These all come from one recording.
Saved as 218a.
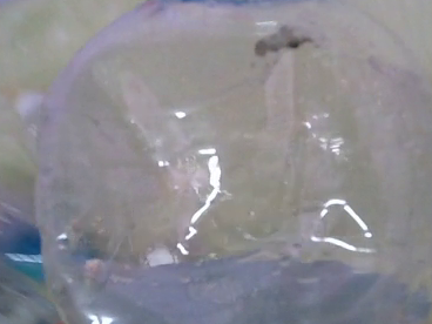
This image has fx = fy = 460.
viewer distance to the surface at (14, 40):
21 in
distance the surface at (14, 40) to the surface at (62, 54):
3 in
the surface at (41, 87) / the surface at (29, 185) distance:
5 in
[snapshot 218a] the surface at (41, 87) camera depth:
19 in
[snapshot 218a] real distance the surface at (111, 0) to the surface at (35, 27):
4 in
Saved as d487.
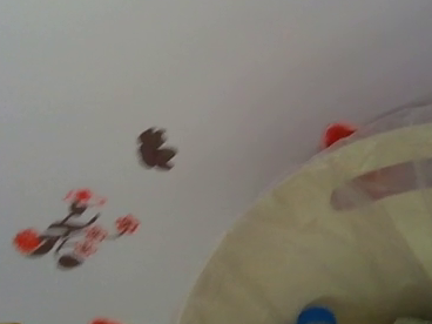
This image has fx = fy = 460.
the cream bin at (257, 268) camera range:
12 in
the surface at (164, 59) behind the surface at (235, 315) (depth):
2 in
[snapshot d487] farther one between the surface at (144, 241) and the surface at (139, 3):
the surface at (144, 241)
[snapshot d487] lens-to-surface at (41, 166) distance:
16 in
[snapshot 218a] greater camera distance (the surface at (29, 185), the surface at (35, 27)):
the surface at (35, 27)
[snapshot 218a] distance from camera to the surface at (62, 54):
20 in
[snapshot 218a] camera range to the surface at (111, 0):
20 in
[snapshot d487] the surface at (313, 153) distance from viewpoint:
15 in
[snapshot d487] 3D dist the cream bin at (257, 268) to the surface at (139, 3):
8 in
